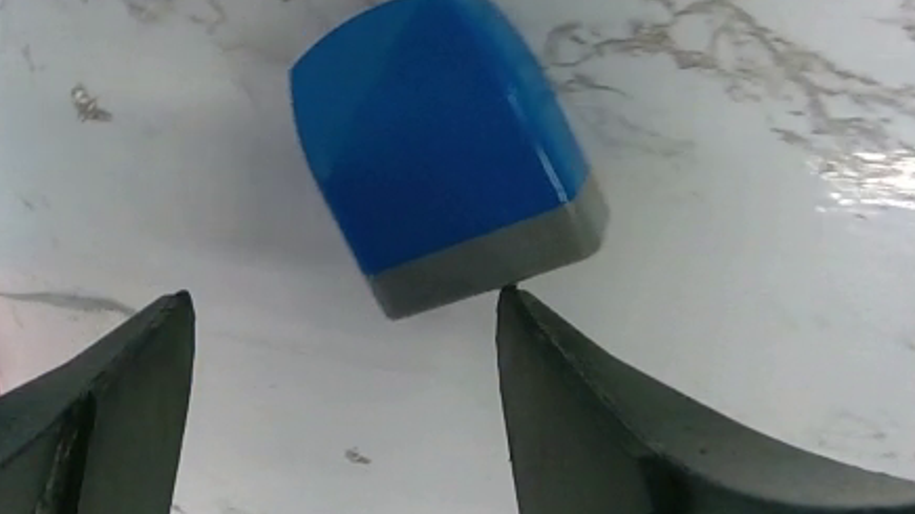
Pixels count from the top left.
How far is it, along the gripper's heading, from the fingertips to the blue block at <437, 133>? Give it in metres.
0.016 metres.
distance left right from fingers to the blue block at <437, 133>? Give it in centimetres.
Right: 1.6 centimetres.
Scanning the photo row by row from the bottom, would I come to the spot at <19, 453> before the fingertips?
Yes.
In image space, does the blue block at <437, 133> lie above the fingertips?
Yes.
